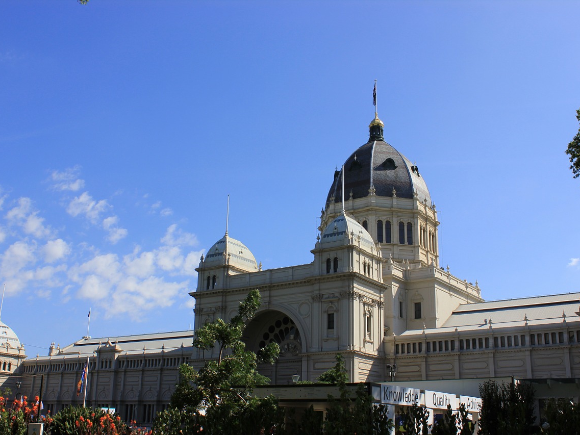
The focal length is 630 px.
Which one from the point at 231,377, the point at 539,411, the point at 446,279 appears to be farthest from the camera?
the point at 446,279

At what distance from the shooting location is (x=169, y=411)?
29405 millimetres

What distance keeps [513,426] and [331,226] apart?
5231cm

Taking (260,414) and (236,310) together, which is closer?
(260,414)

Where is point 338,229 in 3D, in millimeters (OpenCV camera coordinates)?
(5160, 1258, 67573)

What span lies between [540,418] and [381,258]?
3096 cm

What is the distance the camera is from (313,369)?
6323cm

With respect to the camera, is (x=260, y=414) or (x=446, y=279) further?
(x=446, y=279)

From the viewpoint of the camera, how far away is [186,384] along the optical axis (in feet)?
118

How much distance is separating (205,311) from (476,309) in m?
31.6

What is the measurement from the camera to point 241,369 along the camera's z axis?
36.0 m

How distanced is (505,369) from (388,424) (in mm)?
48626

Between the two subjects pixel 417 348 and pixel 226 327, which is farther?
pixel 417 348

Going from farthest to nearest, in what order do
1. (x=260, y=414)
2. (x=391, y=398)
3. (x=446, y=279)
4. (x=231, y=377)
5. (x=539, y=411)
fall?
(x=446, y=279) > (x=539, y=411) > (x=231, y=377) > (x=391, y=398) > (x=260, y=414)

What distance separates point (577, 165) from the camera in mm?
29933

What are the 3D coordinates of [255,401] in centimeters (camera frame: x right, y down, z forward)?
(-153, 822, 2835)

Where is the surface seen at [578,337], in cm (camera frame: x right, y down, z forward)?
(2668, 1111, 5849)

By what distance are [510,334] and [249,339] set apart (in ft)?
94.5

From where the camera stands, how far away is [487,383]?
4133 cm

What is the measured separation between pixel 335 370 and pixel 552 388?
615 inches

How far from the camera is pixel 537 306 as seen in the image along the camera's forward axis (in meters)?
69.5

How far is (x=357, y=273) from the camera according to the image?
210 ft

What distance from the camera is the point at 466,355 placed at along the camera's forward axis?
63.3 meters
